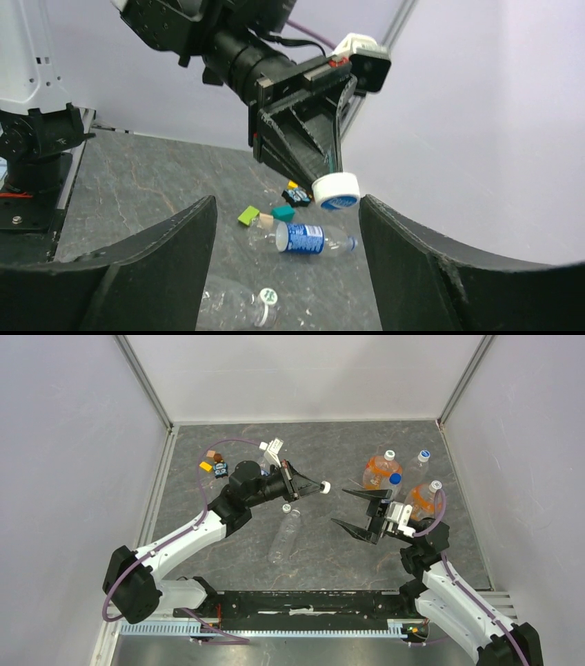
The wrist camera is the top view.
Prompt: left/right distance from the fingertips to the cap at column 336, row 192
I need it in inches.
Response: Close to 1.2 in right.

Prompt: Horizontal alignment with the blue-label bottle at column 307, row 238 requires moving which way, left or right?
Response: Should be right.

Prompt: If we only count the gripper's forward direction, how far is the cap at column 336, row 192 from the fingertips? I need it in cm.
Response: 2.3 cm along the approach axis.

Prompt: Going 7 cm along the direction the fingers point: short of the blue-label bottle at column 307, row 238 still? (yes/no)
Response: yes

